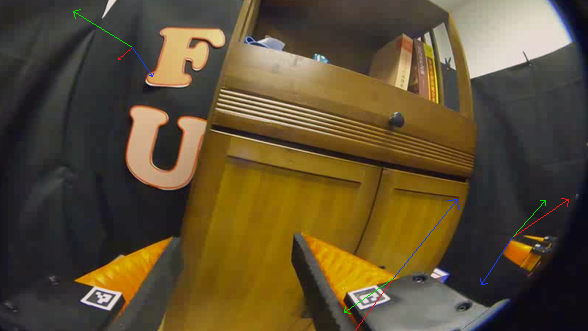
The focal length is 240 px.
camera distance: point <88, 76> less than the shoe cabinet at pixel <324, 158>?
nope
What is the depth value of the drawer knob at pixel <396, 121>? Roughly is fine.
approx. 369 millimetres
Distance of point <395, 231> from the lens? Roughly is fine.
approx. 407 millimetres
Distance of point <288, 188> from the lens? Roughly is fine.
approx. 339 millimetres
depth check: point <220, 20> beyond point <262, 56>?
yep
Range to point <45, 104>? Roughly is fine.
approx. 411 millimetres
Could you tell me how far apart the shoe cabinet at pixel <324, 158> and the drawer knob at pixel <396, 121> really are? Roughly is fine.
approx. 151 millimetres
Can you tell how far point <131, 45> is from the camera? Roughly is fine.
approx. 694 millimetres
